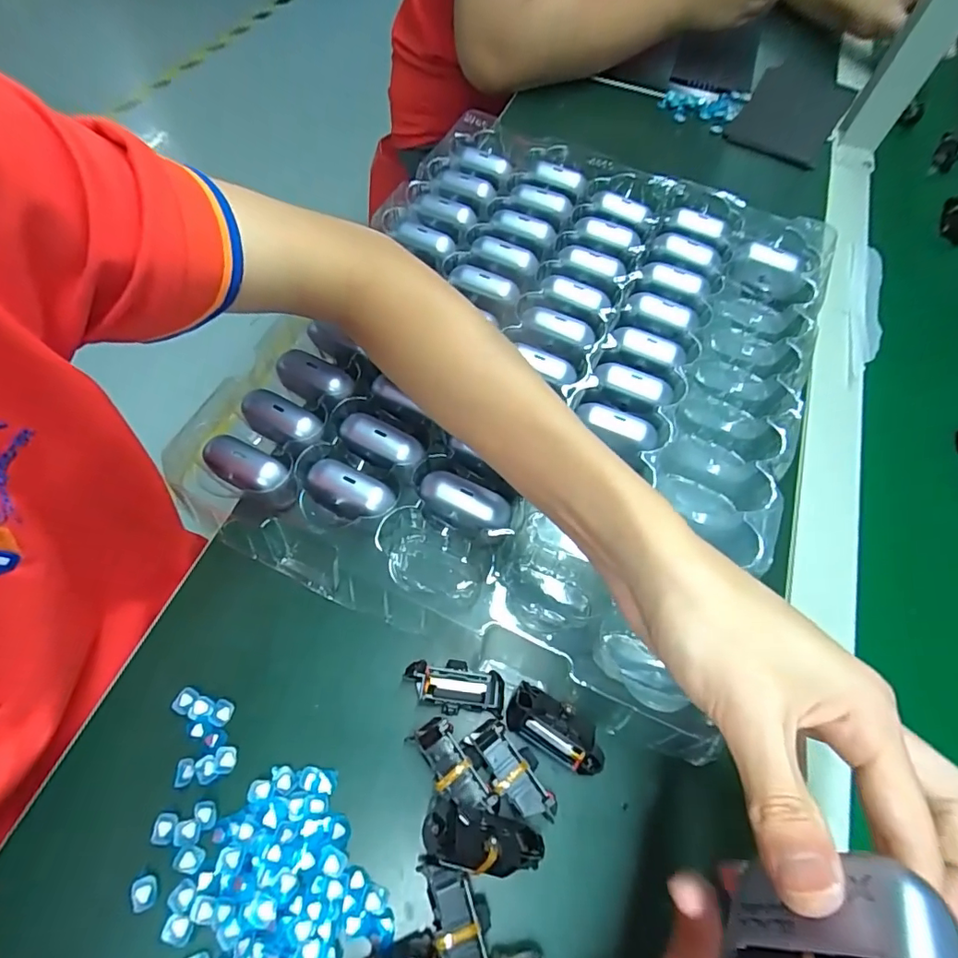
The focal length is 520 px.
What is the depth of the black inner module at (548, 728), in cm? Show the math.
Endpoints: (509, 699), (604, 761)
Physical size ≈ 6.1 cm
Size in the image = sqrt((604 - 509)^2 + (761 - 699)^2) = 113 px
Distance from the camera = focal length * physical size / size in the image = 520 * 6.1 / 113 = 28.1 cm
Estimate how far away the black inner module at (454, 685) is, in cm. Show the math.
Endpoints: (403, 678), (504, 686)
Physical size ≈ 5.6 cm
Size in the image = sqrt((504 - 403)^2 + (686 - 678)^2) = 101 px
Distance from the camera = focal length * physical size / size in the image = 520 * 5.6 / 101 = 28.8 cm
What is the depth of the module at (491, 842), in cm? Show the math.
Endpoints: (423, 822), (542, 858)
Physical size ≈ 5.8 cm
Size in the image = sqrt((542 - 423)^2 + (858 - 822)^2) = 124 px
Distance from the camera = focal length * physical size / size in the image = 520 * 5.8 / 124 = 24.3 cm
